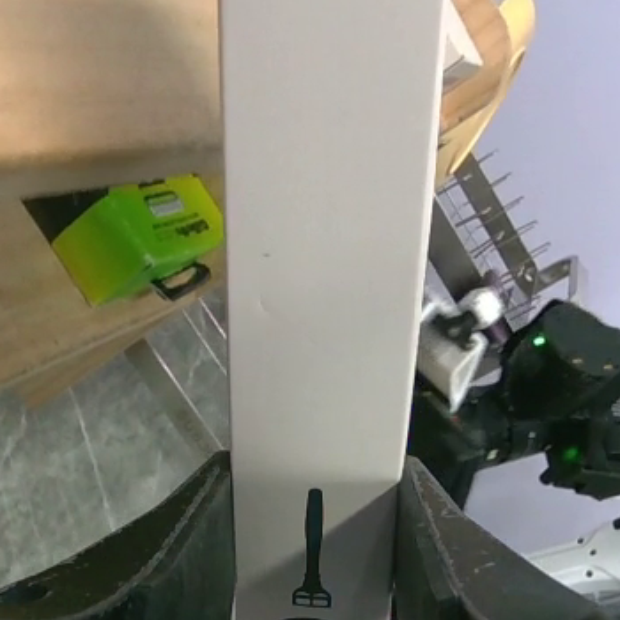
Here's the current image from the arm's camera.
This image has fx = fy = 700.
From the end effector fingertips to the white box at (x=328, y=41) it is 8 cm.
